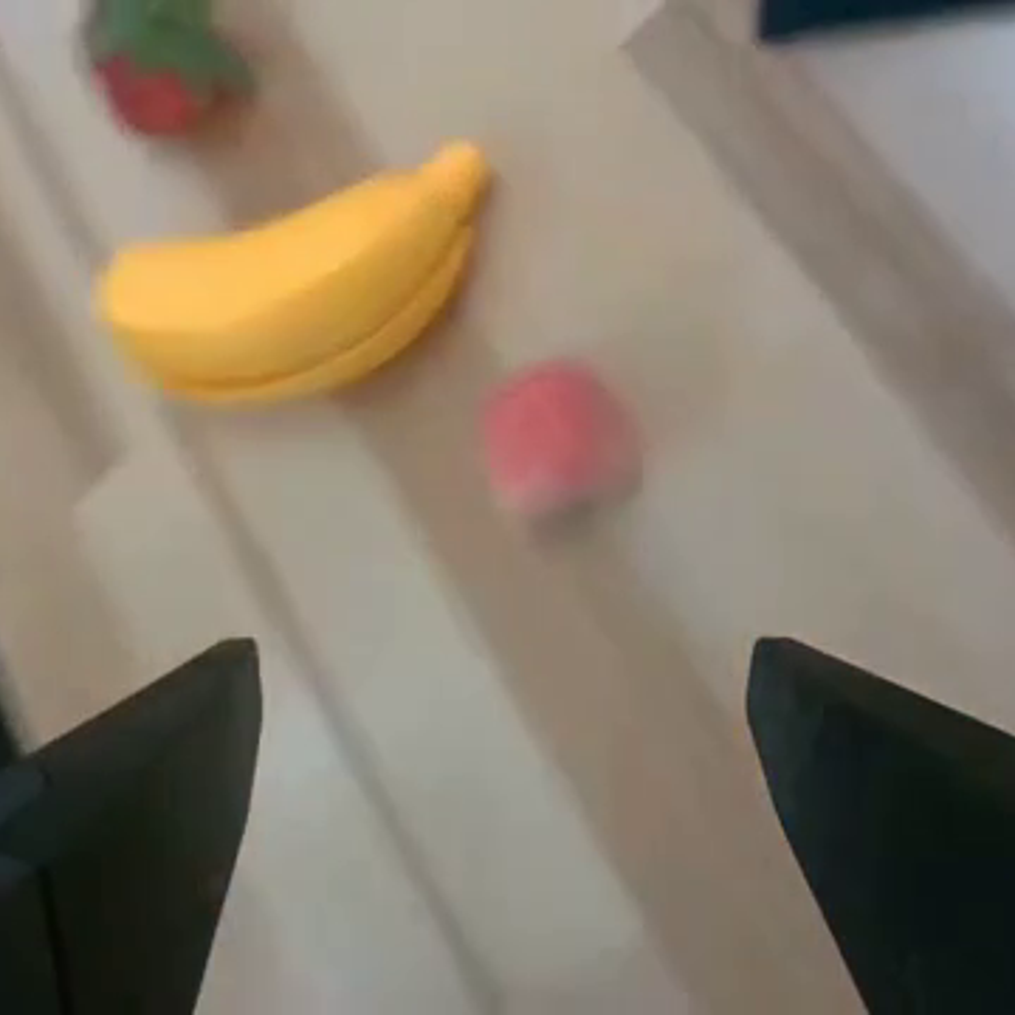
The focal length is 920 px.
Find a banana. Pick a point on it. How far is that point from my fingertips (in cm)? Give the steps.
Where the fingertips would meet: pixel (511, 670), depth ≈ 10.9 cm
Banana: pixel (291, 280), depth ≈ 17.3 cm
Ahead = object depth - fingertip depth = 17.3 - 10.9 = 6.4 cm
Right of the fingertips ≈ -3.5 cm
Down from the fingertips ≈ -6.2 cm
Straight-line distance = sqrt(ahead^2 + right^2 + down^2) = sqrt(6.4^2 + (-3.5)^2 + (-6.2)^2) = 9.6 cm
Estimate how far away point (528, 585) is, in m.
0.19
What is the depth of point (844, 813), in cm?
8.6
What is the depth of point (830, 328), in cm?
15.8
